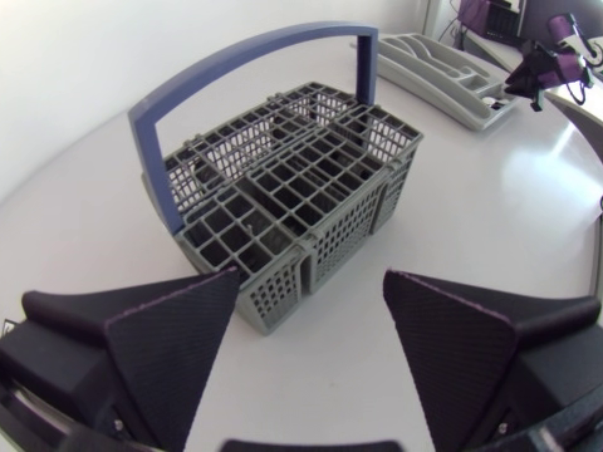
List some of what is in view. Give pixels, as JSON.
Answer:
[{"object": "tray", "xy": [442, 69]}]

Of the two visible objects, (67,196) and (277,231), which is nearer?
(277,231)

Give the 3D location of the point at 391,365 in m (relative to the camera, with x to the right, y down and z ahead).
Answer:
(0.082, 0.133, 0.235)

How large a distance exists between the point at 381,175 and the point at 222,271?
6.13 inches

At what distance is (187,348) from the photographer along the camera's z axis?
0.071 m

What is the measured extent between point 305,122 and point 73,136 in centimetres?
55.6

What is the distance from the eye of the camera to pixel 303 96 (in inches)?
11.06

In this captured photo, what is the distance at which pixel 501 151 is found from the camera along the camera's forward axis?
41.1 centimetres

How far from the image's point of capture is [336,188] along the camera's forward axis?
207 millimetres

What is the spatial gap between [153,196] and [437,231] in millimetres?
305

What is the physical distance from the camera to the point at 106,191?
372mm

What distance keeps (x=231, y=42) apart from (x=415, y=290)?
2.442ft

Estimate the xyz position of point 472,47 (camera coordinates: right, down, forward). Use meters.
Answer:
(0.817, -0.839, 0.974)

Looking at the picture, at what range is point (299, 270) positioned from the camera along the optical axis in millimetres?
207

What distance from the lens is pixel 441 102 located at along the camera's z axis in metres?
0.450

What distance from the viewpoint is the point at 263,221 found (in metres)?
0.191

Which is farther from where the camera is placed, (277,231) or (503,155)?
(503,155)

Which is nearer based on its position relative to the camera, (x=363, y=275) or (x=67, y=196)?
(x=363, y=275)
